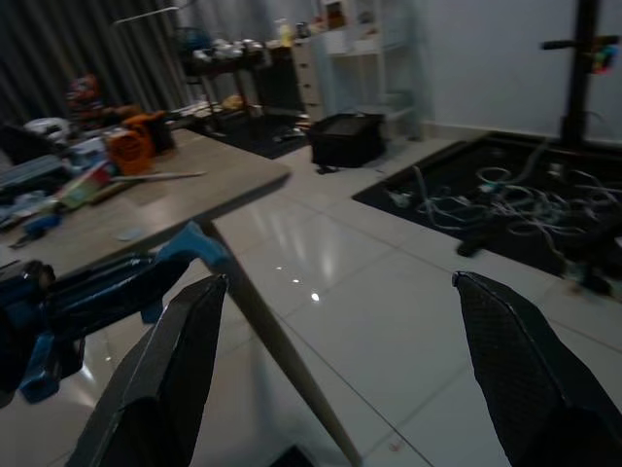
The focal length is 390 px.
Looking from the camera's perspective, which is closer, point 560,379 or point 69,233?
point 560,379

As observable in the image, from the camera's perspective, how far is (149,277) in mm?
257

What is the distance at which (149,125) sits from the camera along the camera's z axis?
0.855m

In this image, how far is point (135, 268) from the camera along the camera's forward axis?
260 mm

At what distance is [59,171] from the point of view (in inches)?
32.35

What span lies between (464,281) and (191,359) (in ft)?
0.232

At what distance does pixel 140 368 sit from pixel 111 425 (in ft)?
0.037

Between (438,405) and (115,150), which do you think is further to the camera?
(438,405)

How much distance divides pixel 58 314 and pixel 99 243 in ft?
1.013

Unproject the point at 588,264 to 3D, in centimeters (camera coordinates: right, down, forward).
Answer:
(79.4, 9.8, 112.3)

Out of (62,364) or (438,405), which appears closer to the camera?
(62,364)

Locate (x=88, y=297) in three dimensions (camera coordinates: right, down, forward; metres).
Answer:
(-0.135, 0.041, 0.243)

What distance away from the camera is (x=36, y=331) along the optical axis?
0.769ft

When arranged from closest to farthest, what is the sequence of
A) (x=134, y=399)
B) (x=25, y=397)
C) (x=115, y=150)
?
(x=134, y=399), (x=25, y=397), (x=115, y=150)

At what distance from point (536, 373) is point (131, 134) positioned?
0.812m

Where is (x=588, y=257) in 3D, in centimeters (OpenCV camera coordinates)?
(79.4, 7.8, 112.2)

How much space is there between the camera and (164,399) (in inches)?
2.71

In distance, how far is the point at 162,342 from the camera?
78mm

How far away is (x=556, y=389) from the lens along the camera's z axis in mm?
67

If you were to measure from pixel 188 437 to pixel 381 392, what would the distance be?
1.037m

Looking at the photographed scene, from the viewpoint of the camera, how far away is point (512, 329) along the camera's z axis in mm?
82

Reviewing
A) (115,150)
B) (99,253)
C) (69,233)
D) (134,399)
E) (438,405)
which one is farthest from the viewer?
(438,405)

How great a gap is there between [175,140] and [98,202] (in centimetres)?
32.9
